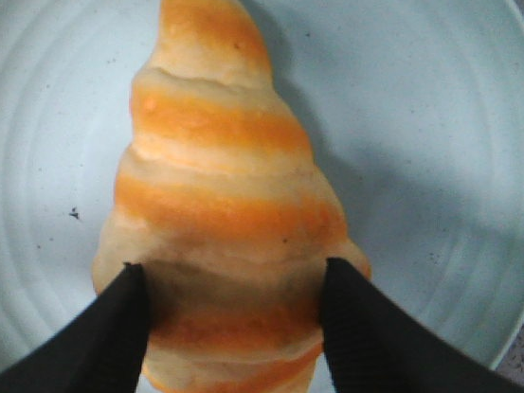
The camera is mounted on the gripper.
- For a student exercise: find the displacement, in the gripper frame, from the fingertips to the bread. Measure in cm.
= left: 0.3 / up: 1.8 / forward: 1.0
